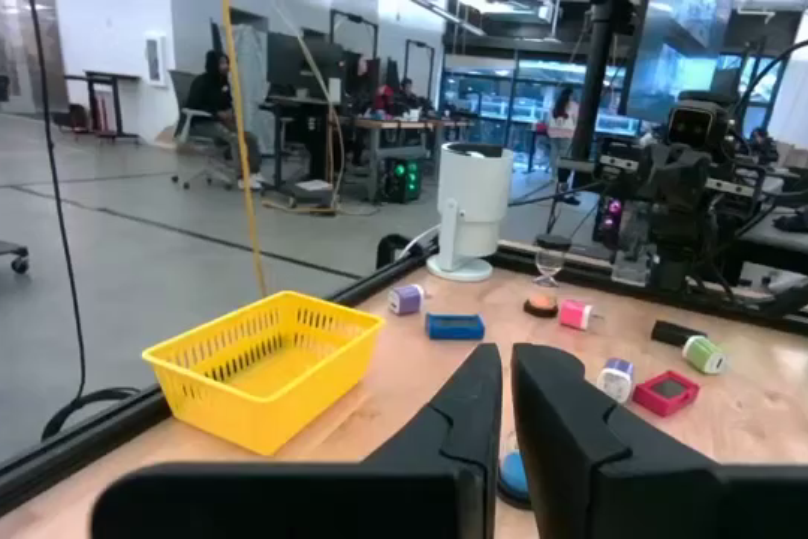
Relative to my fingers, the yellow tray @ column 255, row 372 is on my left.
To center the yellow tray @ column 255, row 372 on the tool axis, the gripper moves 0.19 meters to the left and 0.17 meters down.
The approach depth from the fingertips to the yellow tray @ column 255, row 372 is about 0.27 meters.
